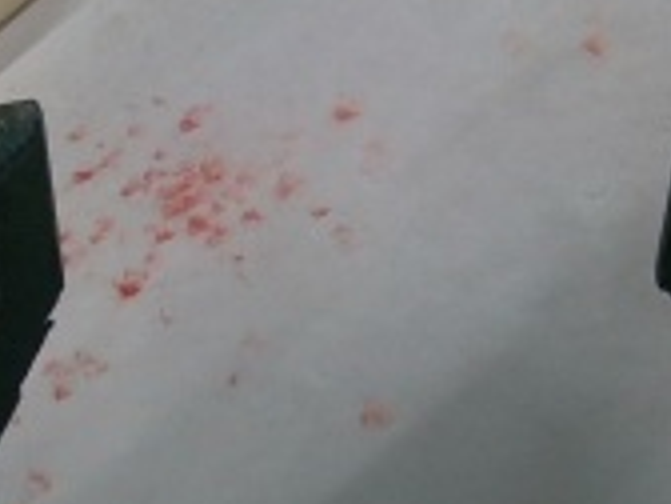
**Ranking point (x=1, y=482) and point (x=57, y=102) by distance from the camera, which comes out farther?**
Farther: point (x=57, y=102)

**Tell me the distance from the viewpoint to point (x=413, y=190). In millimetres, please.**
I'd estimate 149 millimeters.

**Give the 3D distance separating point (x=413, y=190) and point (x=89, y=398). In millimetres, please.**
I'd say 65 millimeters.

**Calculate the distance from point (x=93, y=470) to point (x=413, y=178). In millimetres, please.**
Somewhere around 72 millimeters.

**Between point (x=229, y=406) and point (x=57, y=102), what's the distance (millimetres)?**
approx 86 millimeters

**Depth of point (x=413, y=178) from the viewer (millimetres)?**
Depth: 150 millimeters.

